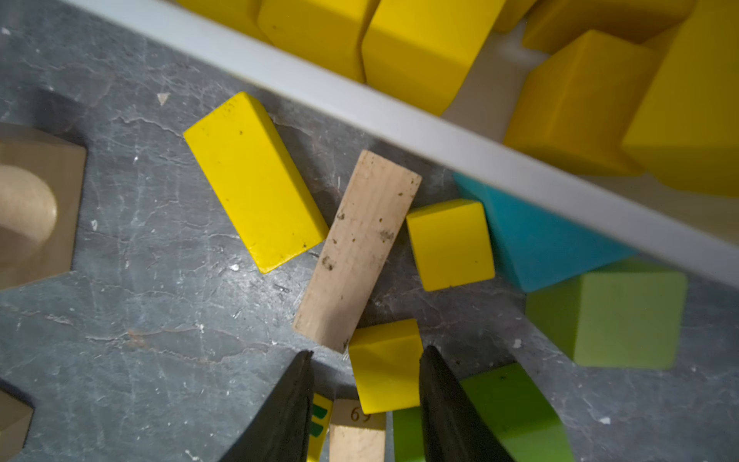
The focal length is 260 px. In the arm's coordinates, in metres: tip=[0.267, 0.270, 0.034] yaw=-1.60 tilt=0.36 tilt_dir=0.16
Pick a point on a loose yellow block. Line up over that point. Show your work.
Loose yellow block: at (385, 377)
Where the gripper would land: (366, 352)
Offset right in the image ≈ 0.008 m
Offset up in the image ≈ -0.010 m
Image right, in the arm's axes = (cos(yaw), sin(yaw)) = (cos(-1.60), sin(-1.60)) = (-0.029, -1.000)
Image up, in the arm's axes = (-sin(yaw), cos(yaw)) = (1.000, -0.029)
Move = offset right × image right + offset up × image up = 0.008 × (-0.029, -1.000) + (-0.010) × (1.000, -0.029) = (-0.010, -0.008) m
Goal = tip + move = (0.267, 0.270) + (-0.010, -0.008) = (0.257, 0.262) m
Length of the move = √((-0.010)² + (-0.008)²) = 0.013 m
Lined up before the move (within 0.02 m)? 0.013 < 0.02, so yes
